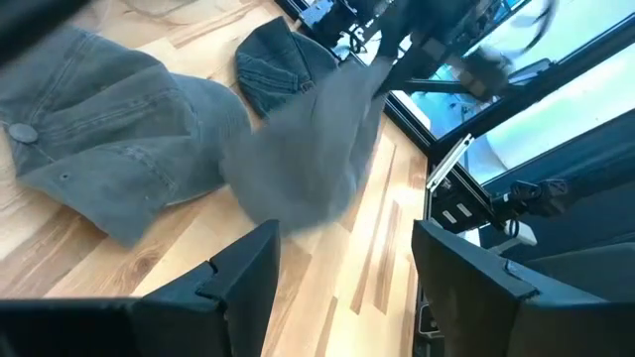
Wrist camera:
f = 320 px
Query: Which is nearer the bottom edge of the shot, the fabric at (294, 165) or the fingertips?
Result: the fingertips
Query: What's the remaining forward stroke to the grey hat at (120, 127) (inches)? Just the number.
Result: 7.1
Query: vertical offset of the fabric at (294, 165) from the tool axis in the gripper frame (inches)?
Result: down: 1.4
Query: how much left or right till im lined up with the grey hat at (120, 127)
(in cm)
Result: left: 18.4
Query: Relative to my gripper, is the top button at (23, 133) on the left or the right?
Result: left
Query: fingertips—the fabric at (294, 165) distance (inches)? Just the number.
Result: 8.1
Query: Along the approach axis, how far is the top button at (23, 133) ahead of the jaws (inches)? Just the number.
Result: 6.1
